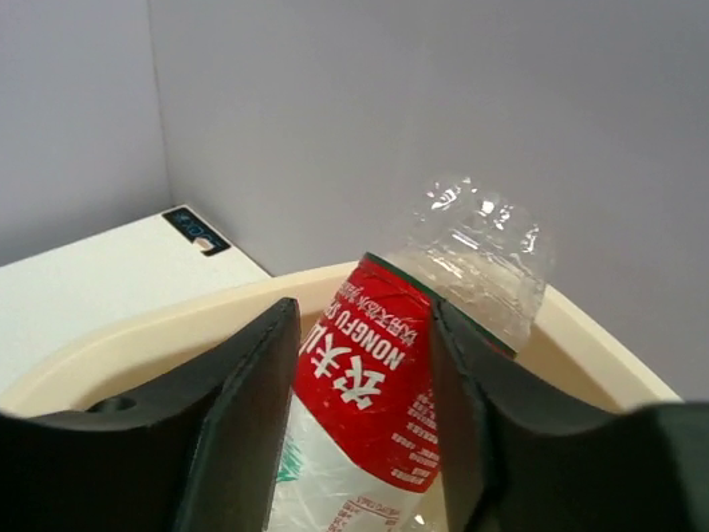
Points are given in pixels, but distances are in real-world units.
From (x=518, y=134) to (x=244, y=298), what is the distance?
212 millimetres

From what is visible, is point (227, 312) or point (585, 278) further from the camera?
point (585, 278)

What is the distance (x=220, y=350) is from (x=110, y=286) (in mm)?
523

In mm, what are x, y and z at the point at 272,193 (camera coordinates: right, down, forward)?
(-84, -75, 547)

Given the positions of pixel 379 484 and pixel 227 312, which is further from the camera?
pixel 227 312

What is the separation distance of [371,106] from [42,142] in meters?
0.399

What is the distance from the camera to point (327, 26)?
0.403m

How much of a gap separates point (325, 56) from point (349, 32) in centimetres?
3.4

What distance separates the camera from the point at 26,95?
550mm

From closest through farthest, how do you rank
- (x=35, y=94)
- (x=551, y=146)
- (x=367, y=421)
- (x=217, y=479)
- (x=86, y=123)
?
1. (x=217, y=479)
2. (x=367, y=421)
3. (x=551, y=146)
4. (x=35, y=94)
5. (x=86, y=123)

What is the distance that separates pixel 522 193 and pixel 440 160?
0.222 ft

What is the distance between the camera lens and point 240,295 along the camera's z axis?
0.193 meters

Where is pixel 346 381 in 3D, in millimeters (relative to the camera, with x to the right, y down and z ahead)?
(-2, 33, 151)

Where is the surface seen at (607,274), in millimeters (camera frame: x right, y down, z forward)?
(154, 5, 310)

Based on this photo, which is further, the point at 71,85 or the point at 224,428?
the point at 71,85

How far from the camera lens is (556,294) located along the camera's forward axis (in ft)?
0.687

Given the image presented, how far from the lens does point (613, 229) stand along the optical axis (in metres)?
0.297

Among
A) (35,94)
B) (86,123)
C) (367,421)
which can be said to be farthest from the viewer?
(86,123)

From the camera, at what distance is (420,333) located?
0.148m

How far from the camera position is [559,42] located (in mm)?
280

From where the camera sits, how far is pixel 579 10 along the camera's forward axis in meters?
0.266

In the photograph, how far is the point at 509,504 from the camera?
0.187 ft

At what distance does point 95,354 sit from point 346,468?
0.280 ft
